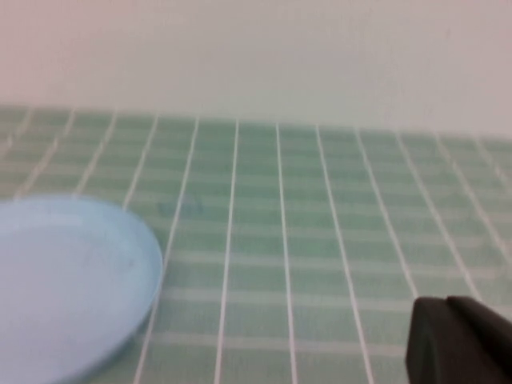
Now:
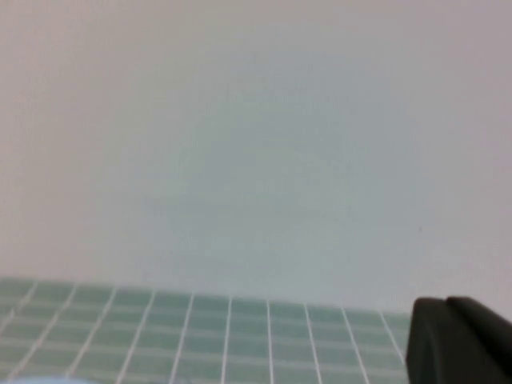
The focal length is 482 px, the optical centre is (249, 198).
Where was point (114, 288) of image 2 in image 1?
[115, 113]
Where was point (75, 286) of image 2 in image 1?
[73, 111]
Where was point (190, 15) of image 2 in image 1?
out of view
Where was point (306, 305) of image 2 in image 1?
[317, 127]
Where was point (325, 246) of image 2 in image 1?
[341, 61]
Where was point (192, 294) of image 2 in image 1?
[196, 119]
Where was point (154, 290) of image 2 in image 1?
[156, 115]
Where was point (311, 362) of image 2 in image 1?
[322, 181]
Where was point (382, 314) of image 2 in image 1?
[399, 134]
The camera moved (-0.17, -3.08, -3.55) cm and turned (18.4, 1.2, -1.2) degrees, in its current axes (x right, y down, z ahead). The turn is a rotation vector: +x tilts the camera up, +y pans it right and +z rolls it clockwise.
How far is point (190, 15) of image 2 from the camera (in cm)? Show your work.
In image 1: out of view, so can't triangulate
Depth ≈ 50.5 cm
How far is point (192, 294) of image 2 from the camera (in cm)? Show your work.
In image 1: (196, 119)
Lens distortion: small
Without the rotation = (196, 119) rotated by (-18.4, -1.2, 1.2) degrees = (186, 274)
Shift in y = 274 - 294 = -20 px
Pixels from centre = 274 - 198 = 76 px
Depth = (focal length × move down - pixels from centre × move ahead) / shift = (482 × (-3.08) - 76 × (-3.55)) / (-20) = (-1484.56 - (-269.8)) / (-20) = -1214.76 / (-20) = 60.7 cm
